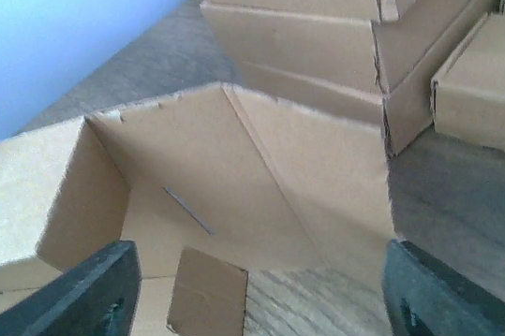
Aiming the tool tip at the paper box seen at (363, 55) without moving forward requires 7.0 centimeters to the right and 1.3 centimeters up.
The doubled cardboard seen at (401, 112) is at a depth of 28.0 centimeters.
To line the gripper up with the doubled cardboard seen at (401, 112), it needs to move 10.9 centimeters to the right.
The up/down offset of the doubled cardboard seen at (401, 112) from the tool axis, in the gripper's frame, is 3.4 centimeters down.
